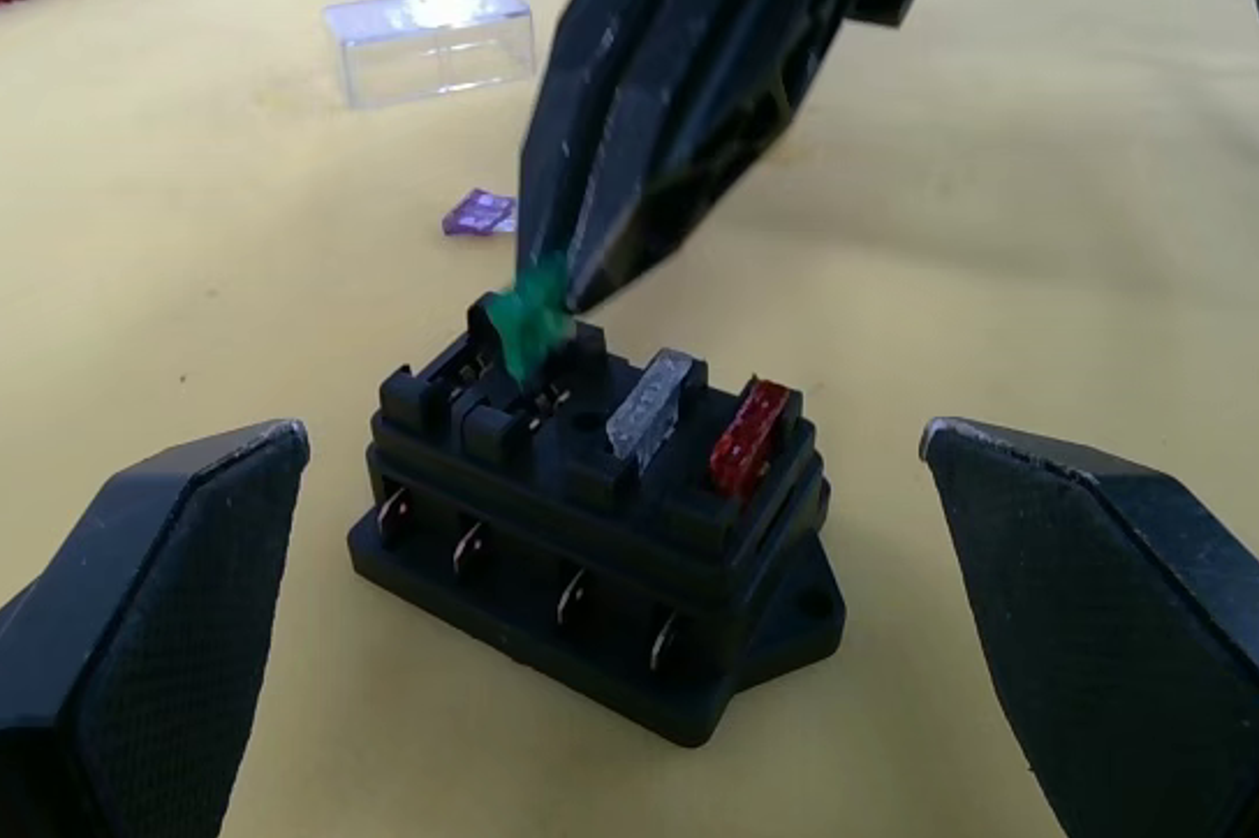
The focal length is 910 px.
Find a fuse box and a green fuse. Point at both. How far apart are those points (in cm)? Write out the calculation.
Fuse box: at (588, 545), depth ≈ 12.7 cm
Green fuse: at (526, 325), depth ≈ 13.4 cm
Gap in the image plane ≈ 3.2 cm
Depth gap = 13.4 - 12.7 = 0.7 cm
Distance = sqrt(gap in the image plane^2 + depth gap^2) = sqrt(3.2^2 + 0.7^2) = 3.3 cm
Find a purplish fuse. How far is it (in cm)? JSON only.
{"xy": [477, 209], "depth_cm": 23.7}
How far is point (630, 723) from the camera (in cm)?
13.2
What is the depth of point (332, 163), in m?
0.265
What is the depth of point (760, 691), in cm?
13.4
